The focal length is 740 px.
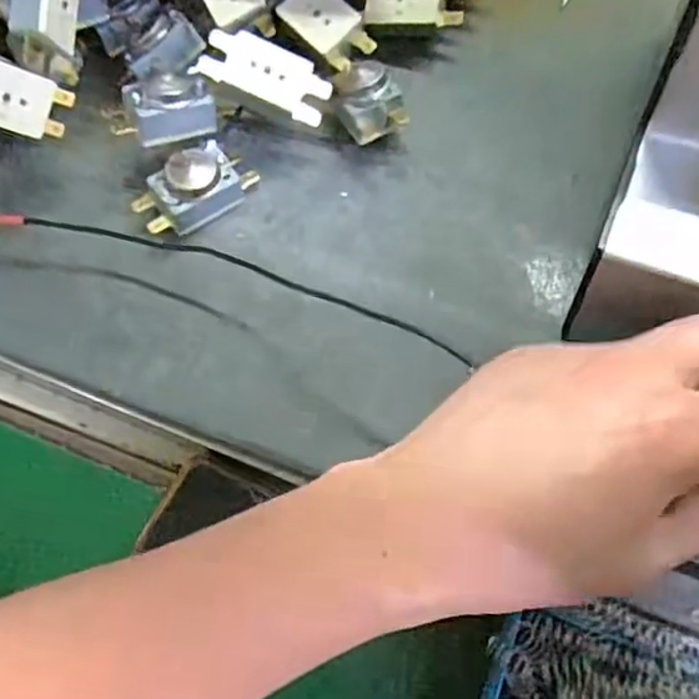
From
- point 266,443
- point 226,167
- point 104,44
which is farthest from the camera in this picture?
point 104,44

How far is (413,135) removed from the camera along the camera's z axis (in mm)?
371

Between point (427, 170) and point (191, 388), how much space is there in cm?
15.6

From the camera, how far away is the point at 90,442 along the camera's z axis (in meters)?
0.361

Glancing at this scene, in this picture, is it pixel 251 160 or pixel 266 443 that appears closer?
pixel 266 443

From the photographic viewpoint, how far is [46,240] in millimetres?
367

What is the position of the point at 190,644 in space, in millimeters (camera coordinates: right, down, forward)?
(-48, 89, 222)

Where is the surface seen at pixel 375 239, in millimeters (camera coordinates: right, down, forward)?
(12, -53, 351)

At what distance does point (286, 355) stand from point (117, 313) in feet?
0.290

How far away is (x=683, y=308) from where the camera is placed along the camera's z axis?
0.252 meters

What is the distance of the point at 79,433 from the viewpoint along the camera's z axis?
1.190 feet

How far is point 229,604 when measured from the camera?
222mm

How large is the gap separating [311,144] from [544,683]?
266mm

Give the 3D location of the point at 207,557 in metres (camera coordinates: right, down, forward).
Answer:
(-0.044, 0.064, 0.227)

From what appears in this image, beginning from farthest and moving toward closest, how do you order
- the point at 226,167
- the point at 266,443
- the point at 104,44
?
1. the point at 104,44
2. the point at 226,167
3. the point at 266,443

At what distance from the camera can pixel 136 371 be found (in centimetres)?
34.1

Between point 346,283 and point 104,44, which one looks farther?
point 104,44

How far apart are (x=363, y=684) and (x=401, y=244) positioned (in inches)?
7.77

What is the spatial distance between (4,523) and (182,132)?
0.688 ft

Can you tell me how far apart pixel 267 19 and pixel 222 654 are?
11.90 inches

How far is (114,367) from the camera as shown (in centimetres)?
34.4

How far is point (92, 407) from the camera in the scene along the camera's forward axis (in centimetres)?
36.6
